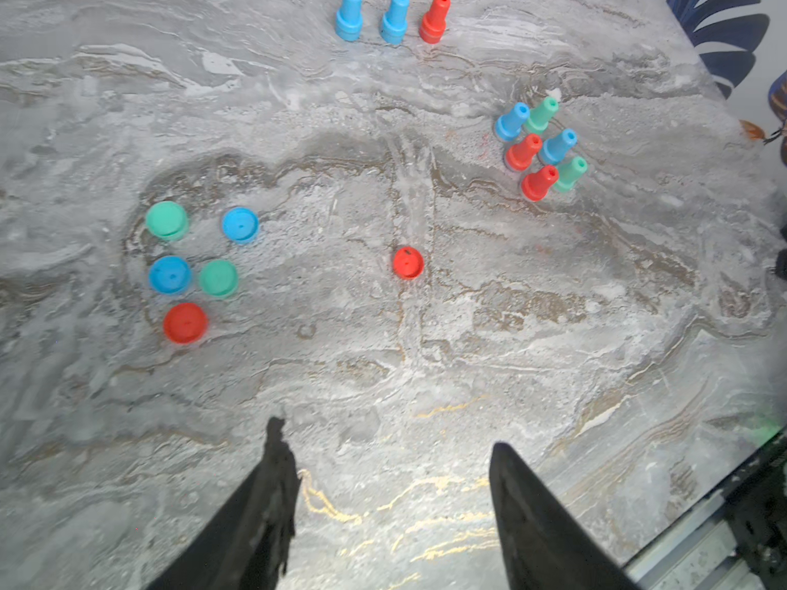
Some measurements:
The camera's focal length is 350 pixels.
The green cap at <217, 277> is, relative to the gripper in this image, on the left.
The correct sideways move for the gripper to avoid the blue cap at <169, 275> is to the right.
In the image, the sideways direction toward the red round cap at <186, 321> for the gripper is left.
